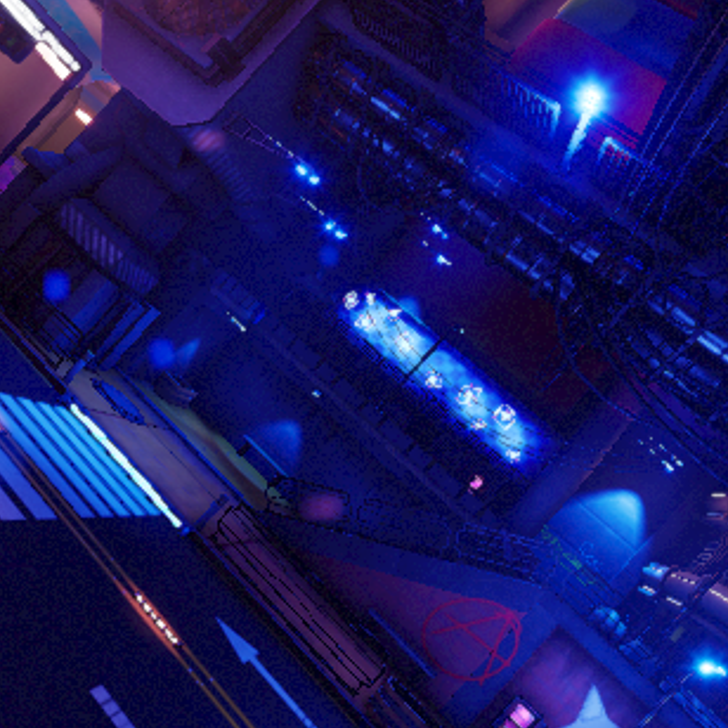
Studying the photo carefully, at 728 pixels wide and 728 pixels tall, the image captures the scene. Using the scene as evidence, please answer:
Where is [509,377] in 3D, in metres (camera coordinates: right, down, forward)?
(6.69, 0.44, 37.90)

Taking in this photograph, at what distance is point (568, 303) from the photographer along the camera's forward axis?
20.1 m

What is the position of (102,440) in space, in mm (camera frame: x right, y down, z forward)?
(-6706, 1921, 18726)

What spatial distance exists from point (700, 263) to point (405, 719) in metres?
11.8

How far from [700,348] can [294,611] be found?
11.2 metres

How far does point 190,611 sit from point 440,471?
16933 millimetres

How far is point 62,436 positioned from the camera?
1694 cm

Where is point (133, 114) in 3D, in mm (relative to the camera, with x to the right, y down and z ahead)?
(-8235, -8899, 25348)

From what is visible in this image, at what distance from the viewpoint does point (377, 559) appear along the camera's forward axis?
23903mm

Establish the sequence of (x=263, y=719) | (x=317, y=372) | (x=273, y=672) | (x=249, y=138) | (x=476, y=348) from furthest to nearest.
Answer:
(x=476, y=348) → (x=317, y=372) → (x=249, y=138) → (x=273, y=672) → (x=263, y=719)

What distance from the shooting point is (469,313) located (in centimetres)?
3867

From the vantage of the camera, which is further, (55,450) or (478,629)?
(478,629)

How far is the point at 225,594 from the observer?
17.2 meters

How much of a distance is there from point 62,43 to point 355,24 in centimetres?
861

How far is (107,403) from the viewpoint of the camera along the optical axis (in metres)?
21.7

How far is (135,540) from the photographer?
50.7 feet

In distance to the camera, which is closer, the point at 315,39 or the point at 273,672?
the point at 273,672

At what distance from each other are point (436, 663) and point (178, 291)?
14.5 m

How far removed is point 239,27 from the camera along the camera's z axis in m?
18.5

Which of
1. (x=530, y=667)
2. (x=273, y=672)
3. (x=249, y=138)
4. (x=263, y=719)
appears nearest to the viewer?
(x=263, y=719)

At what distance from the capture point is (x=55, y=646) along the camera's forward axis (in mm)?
10098

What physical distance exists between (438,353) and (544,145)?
20004 millimetres

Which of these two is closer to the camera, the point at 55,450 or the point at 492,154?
the point at 55,450
